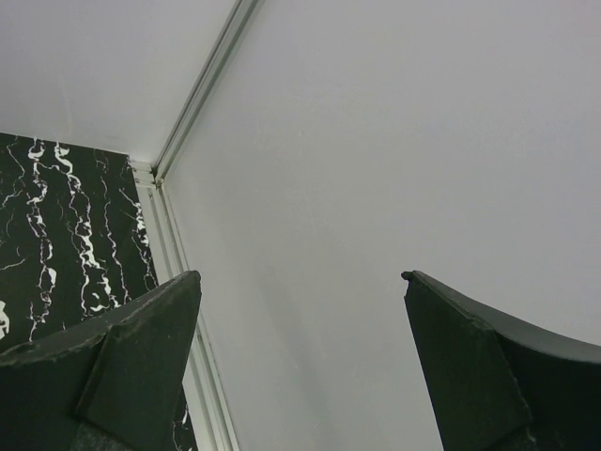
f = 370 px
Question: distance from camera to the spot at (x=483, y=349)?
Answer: 84 millimetres

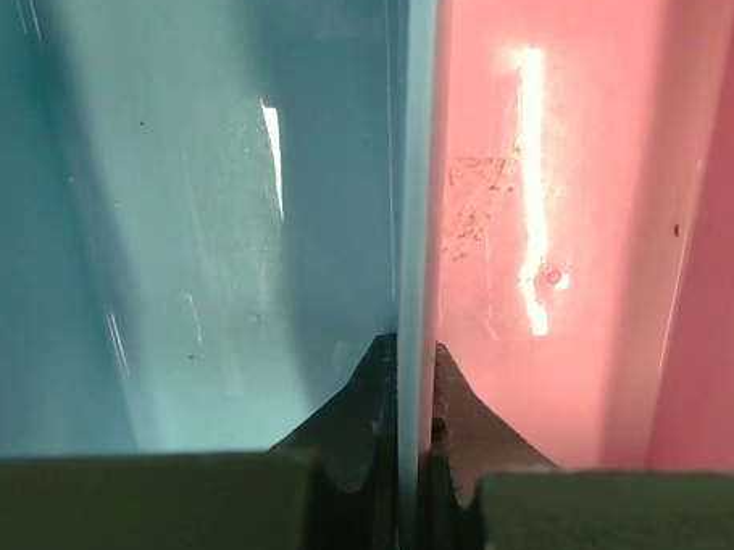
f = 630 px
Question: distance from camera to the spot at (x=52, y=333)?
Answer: 152 millimetres

